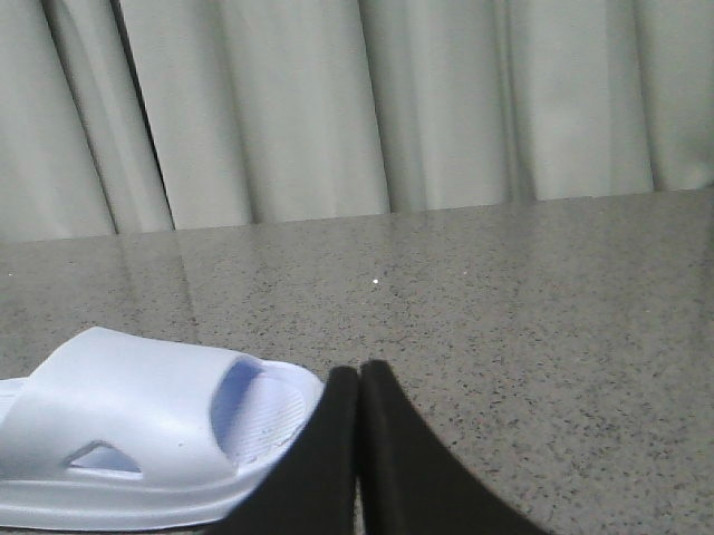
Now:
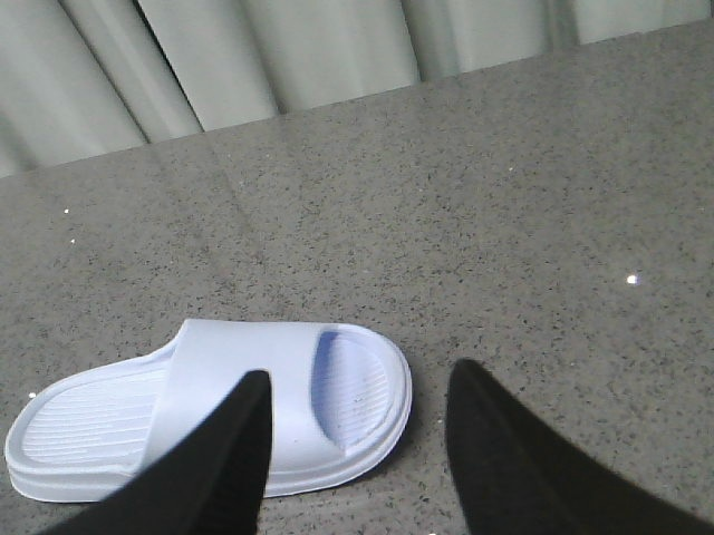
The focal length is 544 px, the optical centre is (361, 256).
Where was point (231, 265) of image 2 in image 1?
[164, 324]
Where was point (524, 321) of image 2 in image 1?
[464, 385]
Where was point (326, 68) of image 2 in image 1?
[304, 188]
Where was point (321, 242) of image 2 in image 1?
[266, 312]
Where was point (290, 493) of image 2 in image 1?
[161, 526]
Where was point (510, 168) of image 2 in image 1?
[464, 272]
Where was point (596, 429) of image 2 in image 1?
[533, 484]
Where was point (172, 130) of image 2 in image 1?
[144, 226]
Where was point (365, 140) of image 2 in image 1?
[329, 245]
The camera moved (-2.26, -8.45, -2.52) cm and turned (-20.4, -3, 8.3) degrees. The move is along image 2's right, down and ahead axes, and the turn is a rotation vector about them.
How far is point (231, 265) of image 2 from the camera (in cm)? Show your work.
In image 1: (164, 324)
Lens distortion: small
With the camera's turn undone = (164, 324) rotated by (20.4, 3, -8.3) degrees = (192, 155)
Shift in y = 155 - 265 = -110 px
Pixels from centre = 155 - 256 = -101 px
Depth = (focal length * move down - pixels from centre * move ahead) / shift = (544 * (-8.45) - (-101) * (-2.52)) / (-110) = (-4596.8 - 254.52) / (-110) = -4851.32 / (-110) = 44.1 cm
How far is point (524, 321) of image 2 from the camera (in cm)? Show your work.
In image 1: (464, 385)
Lens distortion: small
With the camera's turn undone = (464, 385) rotated by (20.4, 3, -8.3) degrees = (496, 171)
Shift in y = 171 - 321 = -150 px
Pixels from centre = 171 - 256 = -85 px
Depth = (focal length * move down - pixels from centre * move ahead) / shift = (544 * (-8.45) - (-85) * (-2.52)) / (-150) = (-4596.8 - 214.2) / (-150) = -4811 / (-150) = 32.1 cm
